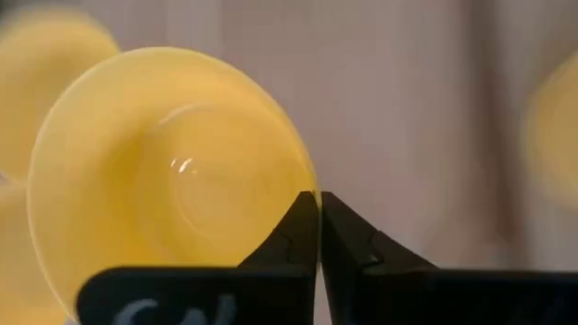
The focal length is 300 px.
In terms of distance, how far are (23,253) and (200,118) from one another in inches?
7.32

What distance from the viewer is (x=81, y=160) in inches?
4.83

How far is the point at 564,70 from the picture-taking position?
22.3 cm

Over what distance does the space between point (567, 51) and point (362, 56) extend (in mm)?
157

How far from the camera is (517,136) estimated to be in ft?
0.729

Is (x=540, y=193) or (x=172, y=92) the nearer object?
(x=172, y=92)

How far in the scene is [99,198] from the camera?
130 mm

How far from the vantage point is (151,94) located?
0.408 ft

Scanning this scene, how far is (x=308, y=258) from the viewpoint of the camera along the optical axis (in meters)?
0.061

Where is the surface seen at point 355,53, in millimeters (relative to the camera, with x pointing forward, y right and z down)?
(222, 50, -82)

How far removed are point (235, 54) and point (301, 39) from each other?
0.050 meters

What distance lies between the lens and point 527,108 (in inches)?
8.76

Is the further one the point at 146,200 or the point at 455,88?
the point at 455,88

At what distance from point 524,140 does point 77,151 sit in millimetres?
282

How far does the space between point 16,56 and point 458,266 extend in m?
0.343

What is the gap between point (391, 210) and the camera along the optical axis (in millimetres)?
220

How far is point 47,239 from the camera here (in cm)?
11.4

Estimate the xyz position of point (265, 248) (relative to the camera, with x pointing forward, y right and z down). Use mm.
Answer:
(64, -5, 18)

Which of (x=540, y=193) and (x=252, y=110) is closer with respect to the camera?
(x=252, y=110)

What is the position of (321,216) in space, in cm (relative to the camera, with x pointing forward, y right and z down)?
(8.6, 0.9, 1.5)

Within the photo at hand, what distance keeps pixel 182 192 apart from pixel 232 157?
29mm
